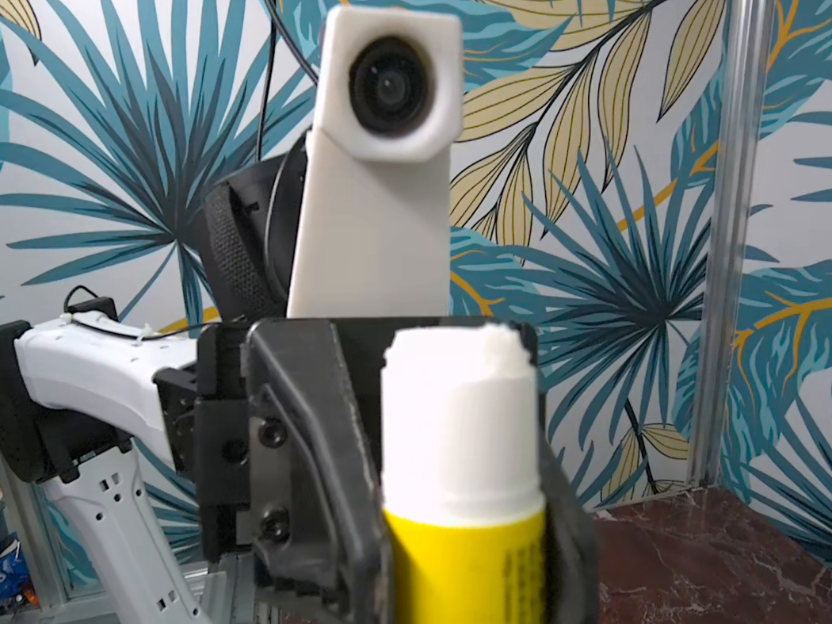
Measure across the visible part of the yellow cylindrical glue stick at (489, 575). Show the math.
Actual span ≈ 2.1 cm
Opposite edges: (393, 575), (543, 575)
Span in pixels = 543 - 393 = 150 px
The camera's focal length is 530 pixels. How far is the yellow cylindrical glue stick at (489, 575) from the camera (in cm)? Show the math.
Depth = focal length * actual span / span in pixels = 530 * 2.1 / 150 = 7.4 cm
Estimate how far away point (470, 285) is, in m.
0.749
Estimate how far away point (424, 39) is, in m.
0.128
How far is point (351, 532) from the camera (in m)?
0.076
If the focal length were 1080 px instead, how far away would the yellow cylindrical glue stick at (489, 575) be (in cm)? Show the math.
Depth = focal length * actual span / span in pixels = 1080 * 2.1 / 150 = 15.1 cm
